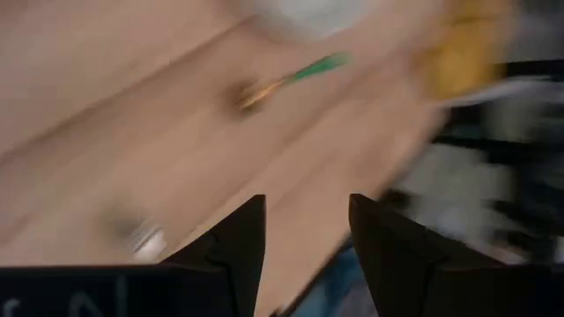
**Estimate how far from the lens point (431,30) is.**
~48.0 cm

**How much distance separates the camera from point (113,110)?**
~20.5 cm

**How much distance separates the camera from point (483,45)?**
~55.9 cm

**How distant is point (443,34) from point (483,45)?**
~11.3 cm

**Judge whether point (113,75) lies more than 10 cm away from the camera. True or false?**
True

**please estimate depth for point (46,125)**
~18.2 cm

